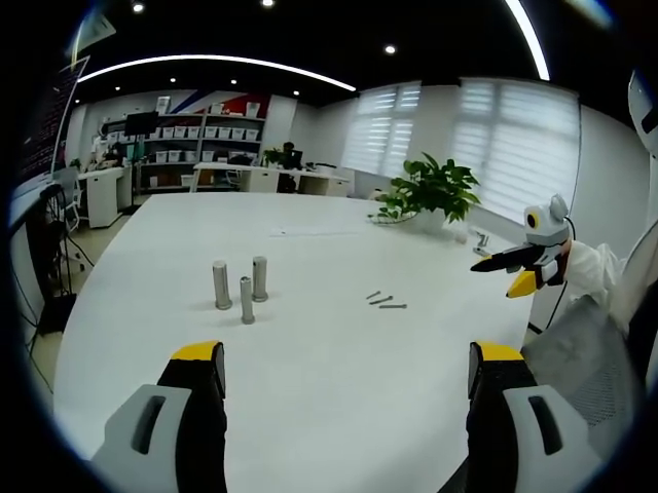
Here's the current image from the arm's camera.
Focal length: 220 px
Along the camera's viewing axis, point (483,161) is 195.3 cm out.
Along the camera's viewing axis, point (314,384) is 19.1 cm out.
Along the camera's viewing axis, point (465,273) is 57.0 cm out.
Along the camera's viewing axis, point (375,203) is 141.1 cm out.
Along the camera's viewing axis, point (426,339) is 28.6 cm out.
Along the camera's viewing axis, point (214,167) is 240.4 cm out.
